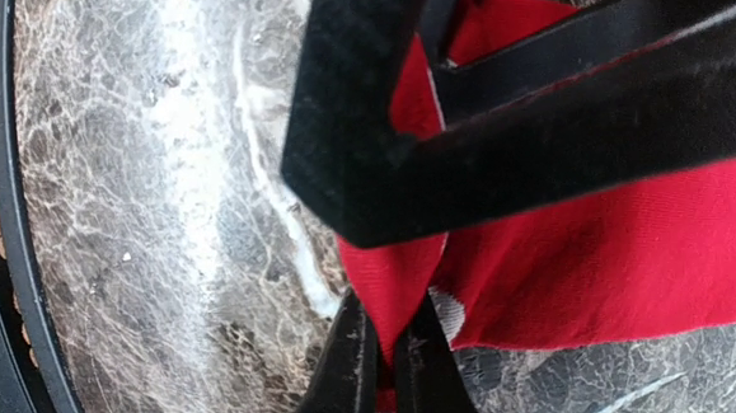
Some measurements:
### Depth reading at the bright red fabric sock (m)? Reply in plain English.
The distance from the camera to the bright red fabric sock is 0.099m.

### Relative to the gripper, is the bright red fabric sock on the left? Answer yes or no.
No

